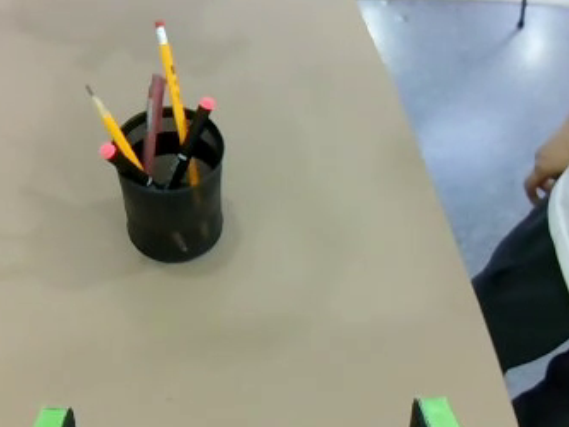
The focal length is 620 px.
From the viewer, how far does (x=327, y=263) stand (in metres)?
0.516

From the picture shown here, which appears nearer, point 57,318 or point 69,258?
point 57,318

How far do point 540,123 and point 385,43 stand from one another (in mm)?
627

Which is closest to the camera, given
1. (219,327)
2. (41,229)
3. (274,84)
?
(219,327)

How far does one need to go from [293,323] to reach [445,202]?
4.607ft

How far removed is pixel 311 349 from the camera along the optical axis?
18.50 inches

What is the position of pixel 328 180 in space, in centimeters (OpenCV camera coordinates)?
(4.1, -3.1, 56.7)

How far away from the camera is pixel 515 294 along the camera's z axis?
0.793 metres

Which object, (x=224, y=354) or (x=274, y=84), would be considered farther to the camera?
(x=274, y=84)

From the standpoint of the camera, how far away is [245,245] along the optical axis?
518mm

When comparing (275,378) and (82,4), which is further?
(82,4)

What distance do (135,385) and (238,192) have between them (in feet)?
0.642

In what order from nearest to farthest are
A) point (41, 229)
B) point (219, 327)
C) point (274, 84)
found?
1. point (219, 327)
2. point (41, 229)
3. point (274, 84)

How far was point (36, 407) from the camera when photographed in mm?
419

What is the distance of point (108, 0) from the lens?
0.697m

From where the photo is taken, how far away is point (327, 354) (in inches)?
18.45

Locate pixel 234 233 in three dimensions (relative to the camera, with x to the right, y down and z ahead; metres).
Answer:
(-0.042, 0.017, 0.524)

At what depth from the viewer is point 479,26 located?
7.663 ft

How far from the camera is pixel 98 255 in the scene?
19.64 inches

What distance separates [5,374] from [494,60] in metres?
2.168

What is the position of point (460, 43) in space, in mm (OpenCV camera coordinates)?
(677, -650, 2256)

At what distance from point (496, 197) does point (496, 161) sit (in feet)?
0.494

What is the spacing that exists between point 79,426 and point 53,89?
354 mm
